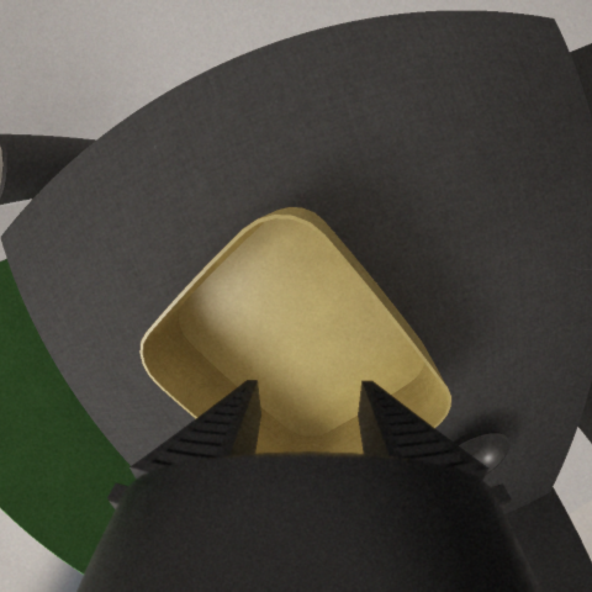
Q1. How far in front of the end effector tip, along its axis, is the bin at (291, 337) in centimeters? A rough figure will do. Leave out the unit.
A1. 14

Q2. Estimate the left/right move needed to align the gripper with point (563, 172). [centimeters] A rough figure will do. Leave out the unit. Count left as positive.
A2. -23

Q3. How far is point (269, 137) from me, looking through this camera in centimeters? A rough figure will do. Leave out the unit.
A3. 19

